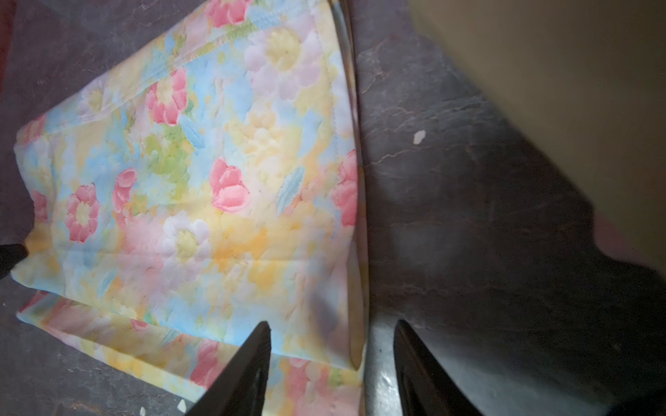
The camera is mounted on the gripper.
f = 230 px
(1) closest to cam between pixel column 202, row 289 and pixel column 332, row 297?
Solution: Pixel column 332, row 297.
(2) Check whether the distance from the camera to pixel column 364, row 199 exceeds 8.8 centimeters.
Solution: Yes.
(3) Would you say pixel column 211, row 372 sits under 7 centimeters away from the camera?
Solution: No.
(4) Distance of pixel column 221, row 65 from the lens?
Solution: 14.5 centimeters.
(5) How far off is pixel column 268, row 276 from whoever took this picture?
Solution: 13.1 centimeters.
